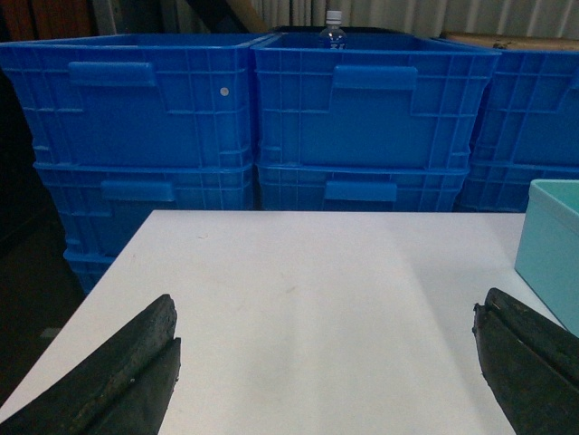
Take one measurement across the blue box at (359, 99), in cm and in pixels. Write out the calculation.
True size: about 29.7 cm
Endpoints: (259, 97), (479, 103)
Size in the image = sqrt((479 - 259)^2 + (103 - 97)^2) = 220 px
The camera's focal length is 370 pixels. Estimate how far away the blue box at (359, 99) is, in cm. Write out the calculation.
Depth = focal length * true size / size in the image = 370 * 29.7 / 220 = 50.0 cm
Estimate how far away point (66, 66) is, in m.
0.442
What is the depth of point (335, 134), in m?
0.513
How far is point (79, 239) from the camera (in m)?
0.570
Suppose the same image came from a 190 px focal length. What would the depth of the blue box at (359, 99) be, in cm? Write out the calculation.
Depth = focal length * true size / size in the image = 190 * 29.7 / 220 = 25.6 cm
